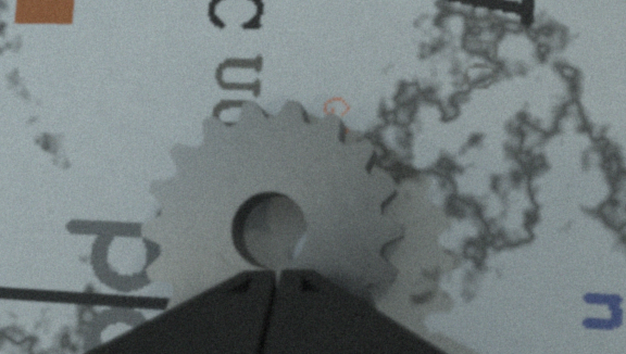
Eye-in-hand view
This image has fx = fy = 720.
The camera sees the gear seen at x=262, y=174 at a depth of 12.3 cm.
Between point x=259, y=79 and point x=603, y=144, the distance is 6.2 cm.
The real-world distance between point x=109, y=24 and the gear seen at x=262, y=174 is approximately 4.5 cm.
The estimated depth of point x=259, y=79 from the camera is 13.4 cm.
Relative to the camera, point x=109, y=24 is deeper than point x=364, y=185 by 2.0 cm.
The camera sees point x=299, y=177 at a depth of 12.2 cm.
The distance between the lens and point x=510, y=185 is 12.4 cm.
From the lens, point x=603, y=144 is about 12.2 cm away.
